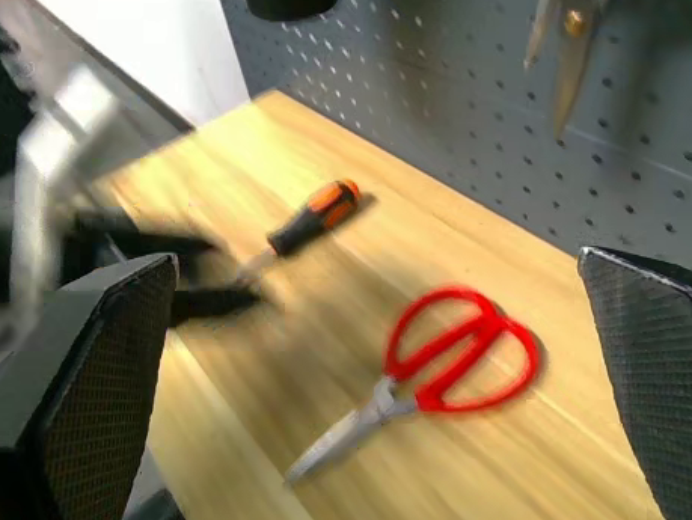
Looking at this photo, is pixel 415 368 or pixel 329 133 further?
pixel 329 133

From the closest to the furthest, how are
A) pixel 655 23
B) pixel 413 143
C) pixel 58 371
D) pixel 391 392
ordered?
pixel 58 371 → pixel 655 23 → pixel 391 392 → pixel 413 143

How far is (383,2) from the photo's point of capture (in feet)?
1.455

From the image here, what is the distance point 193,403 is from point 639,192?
309mm

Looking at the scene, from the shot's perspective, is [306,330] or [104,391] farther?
[306,330]

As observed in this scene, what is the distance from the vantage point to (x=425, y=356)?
378 mm

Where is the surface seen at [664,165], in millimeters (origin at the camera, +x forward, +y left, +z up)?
(337, -179, 54)

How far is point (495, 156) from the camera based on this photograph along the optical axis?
0.451 m

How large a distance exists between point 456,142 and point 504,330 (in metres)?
0.168

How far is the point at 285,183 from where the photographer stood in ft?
1.801

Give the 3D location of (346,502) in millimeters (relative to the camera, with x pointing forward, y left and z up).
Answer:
(327, 0, -131)

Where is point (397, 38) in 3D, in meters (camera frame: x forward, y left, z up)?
(0.458, -0.040, 0.173)

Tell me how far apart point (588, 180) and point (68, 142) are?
1.019 ft

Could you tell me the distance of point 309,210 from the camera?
1.572ft

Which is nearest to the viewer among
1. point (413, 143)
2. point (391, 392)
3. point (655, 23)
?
point (655, 23)

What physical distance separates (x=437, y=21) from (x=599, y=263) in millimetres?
353

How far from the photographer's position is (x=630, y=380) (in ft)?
0.296

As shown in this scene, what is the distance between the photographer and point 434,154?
1.690 feet

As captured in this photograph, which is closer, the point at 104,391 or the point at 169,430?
the point at 104,391

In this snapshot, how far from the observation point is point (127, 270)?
0.087m

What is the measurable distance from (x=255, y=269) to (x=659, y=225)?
0.926ft

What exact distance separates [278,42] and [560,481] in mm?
506

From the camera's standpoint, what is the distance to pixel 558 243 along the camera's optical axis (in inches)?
17.78
